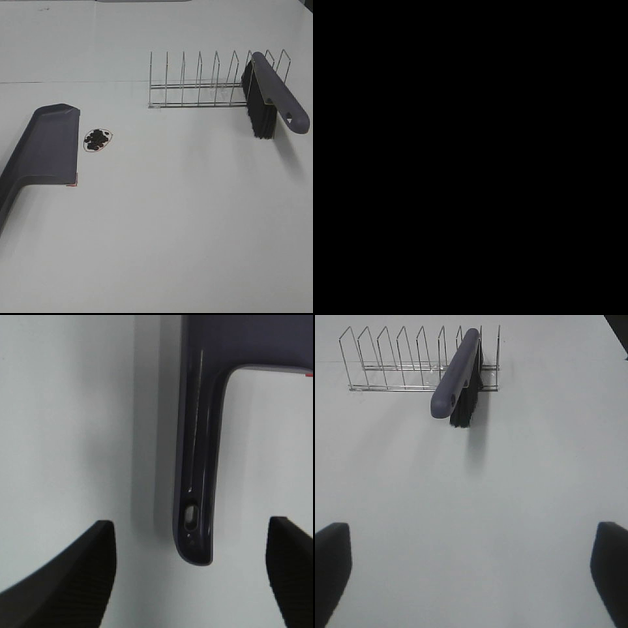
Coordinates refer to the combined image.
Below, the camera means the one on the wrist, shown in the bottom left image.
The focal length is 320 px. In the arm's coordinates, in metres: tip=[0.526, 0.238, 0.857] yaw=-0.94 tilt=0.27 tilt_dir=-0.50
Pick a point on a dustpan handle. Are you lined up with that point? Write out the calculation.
Dustpan handle: at (200, 484)
Where the gripper would land: (144, 456)
Offset right in the image ≈ 0.043 m
Offset up in the image ≈ -0.024 m
Image right, in the arm's axes = (cos(yaw), sin(yaw)) = (cos(-0.94), sin(-0.94)) = (0.590, -0.808)
Image up, in the arm's axes = (-sin(yaw), cos(yaw)) = (0.808, 0.590)
Move = offset right × image right + offset up × image up = 0.043 × (0.590, -0.808) + (-0.024) × (0.808, 0.590) = (0.006, -0.049) m
New position = tip + move = (0.526, 0.238) + (0.006, -0.049) = (0.532, 0.189) m
Distance to move = √(0.006² + (-0.049)²) = 0.049 m
Lined up (within 0.02 m)? 0.049 ≥ 0.02, so no
